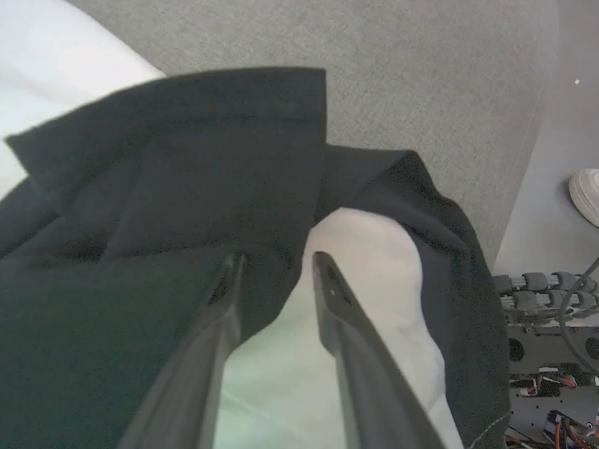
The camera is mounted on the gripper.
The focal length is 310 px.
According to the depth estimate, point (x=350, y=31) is 19.4 cm from the camera.
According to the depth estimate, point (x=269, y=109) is 11.5 cm from the camera.
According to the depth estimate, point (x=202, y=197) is 10.8 cm from the camera.
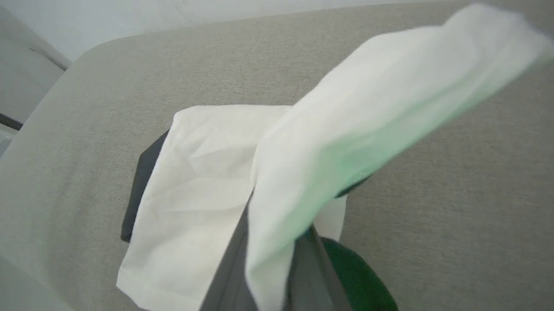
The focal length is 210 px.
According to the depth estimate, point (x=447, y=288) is 13.6 cm from the camera.
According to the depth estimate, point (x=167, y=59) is 35.5 cm from the camera.
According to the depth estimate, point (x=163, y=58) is 35.9 cm from the camera.
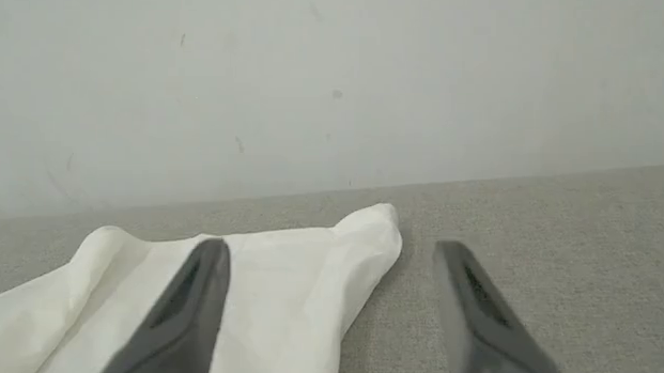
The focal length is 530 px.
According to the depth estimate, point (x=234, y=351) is 28.7 cm from the camera.
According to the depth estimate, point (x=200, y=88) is 57.5 cm from the camera.
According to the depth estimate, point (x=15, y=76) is 60.2 cm from the camera.
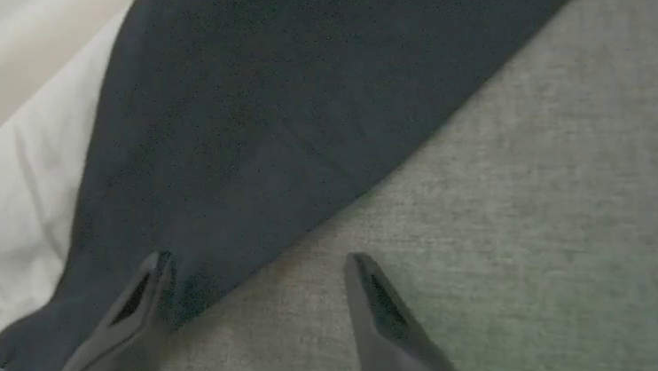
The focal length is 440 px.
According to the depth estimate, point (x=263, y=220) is 10.7 cm from the camera.
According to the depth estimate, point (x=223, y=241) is 10.8 cm from the camera.
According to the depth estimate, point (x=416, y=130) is 10.6 cm from the camera.
